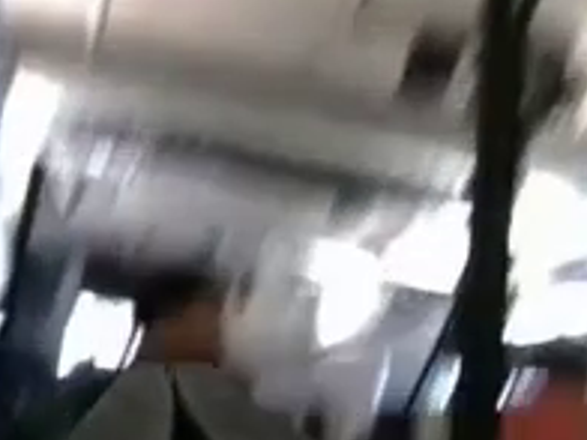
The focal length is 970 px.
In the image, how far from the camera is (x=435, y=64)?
3556 millimetres

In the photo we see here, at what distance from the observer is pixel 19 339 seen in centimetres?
114.1

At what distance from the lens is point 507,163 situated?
2.948 ft

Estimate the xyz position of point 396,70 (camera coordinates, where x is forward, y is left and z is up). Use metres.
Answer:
(3.619, -0.342, 0.529)

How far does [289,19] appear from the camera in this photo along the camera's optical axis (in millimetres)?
3376

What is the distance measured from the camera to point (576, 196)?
4.231 metres

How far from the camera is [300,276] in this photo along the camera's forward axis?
4.543 m

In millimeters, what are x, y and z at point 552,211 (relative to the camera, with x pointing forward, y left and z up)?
(4325, -1029, 33)

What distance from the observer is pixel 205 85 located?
3.800 metres

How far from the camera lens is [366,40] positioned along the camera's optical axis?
345.5cm

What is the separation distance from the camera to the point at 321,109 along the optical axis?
12.798 ft

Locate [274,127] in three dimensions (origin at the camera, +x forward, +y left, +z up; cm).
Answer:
(392.9, 9.4, 36.6)
